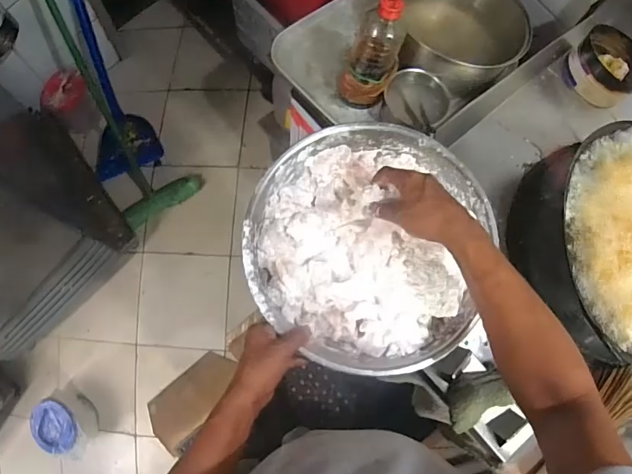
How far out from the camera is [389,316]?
60.9 cm

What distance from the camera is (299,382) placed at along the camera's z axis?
1.405m

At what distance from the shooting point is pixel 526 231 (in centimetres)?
76.1

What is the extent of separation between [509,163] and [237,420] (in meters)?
0.667

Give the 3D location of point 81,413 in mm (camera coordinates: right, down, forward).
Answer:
(-700, 493, 1164)

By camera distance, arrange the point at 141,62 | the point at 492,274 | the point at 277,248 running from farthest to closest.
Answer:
the point at 141,62
the point at 277,248
the point at 492,274

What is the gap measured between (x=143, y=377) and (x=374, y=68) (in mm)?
1154

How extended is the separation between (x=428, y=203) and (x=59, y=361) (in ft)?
4.453

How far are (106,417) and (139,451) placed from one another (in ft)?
0.500

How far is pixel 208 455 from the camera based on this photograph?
1.518 ft

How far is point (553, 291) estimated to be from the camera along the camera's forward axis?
691 mm

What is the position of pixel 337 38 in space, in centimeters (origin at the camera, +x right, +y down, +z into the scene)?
(3.6, -39.6, 86.3)

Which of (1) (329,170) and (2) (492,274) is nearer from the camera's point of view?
(2) (492,274)

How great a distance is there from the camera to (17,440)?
4.057 ft

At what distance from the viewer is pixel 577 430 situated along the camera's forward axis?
33.5 centimetres

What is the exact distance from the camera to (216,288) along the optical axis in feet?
4.730

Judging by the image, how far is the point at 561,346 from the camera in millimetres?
399

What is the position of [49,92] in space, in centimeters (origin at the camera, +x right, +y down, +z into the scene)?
(-86.5, -48.7, 127.6)

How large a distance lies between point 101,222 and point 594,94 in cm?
132.4

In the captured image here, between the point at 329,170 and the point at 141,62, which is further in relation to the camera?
the point at 141,62

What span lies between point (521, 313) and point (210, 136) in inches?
51.64

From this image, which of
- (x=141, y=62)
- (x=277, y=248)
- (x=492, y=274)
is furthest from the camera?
(x=141, y=62)
